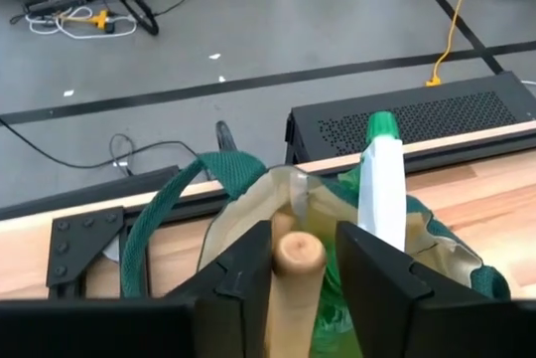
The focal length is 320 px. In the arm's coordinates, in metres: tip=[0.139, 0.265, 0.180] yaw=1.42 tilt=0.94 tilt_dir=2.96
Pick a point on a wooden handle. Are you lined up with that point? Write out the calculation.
Wooden handle: at (299, 255)
Where the gripper would land if lowered straight down: (306, 237)
Gap right in the picture: about -0.004 m
Gap up in the picture: about -0.010 m
Picture right, in the arm's axes = (cos(yaw), sin(yaw)) = (cos(1.42), sin(1.42)) = (0.150, 0.989)
Picture up, in the arm's axes = (-sin(yaw), cos(yaw)) = (-0.989, 0.150)
Move = gap right * picture right + gap up * picture up = -0.004 * (0.150, 0.989) + (-0.010) * (-0.989, 0.150) = (0.009, -0.005) m
New position = tip + move = (0.139, 0.265) + (0.009, -0.005) = (0.148, 0.260) m
Length of the move = sqrt(0.009^2 + (-0.005)^2) = 0.010 m
Lined up (within 0.02 m)? 0.010 < 0.02, so yes
